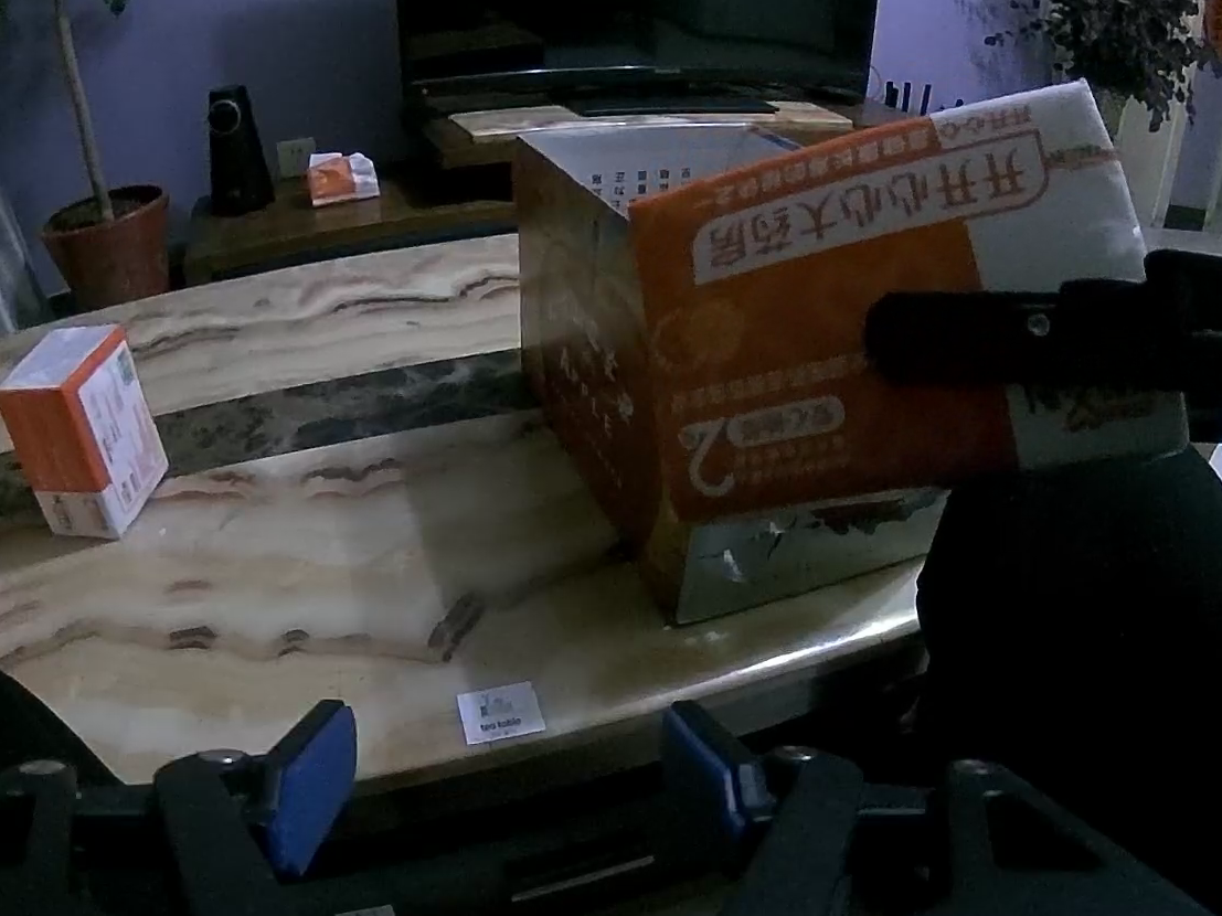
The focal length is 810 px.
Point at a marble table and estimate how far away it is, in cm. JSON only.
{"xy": [308, 562], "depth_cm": 53.2}
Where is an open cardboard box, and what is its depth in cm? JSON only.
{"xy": [595, 385], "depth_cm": 51.6}
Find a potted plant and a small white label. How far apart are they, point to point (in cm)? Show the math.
Potted plant: at (87, 209), depth: about 137.2 cm
Small white label: at (496, 716), depth: about 43.3 cm
Offset across the image: about 109.2 cm
Depth offset = 137.2 - 43.3 = 93.9 cm
Straight-line distance = sqrt(offset across the image^2 + depth offset^2) = sqrt(109.2^2 + 93.9^2) = 144.0 cm
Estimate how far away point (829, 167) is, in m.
0.17
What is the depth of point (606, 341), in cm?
48.2
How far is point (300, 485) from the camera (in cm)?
59.7
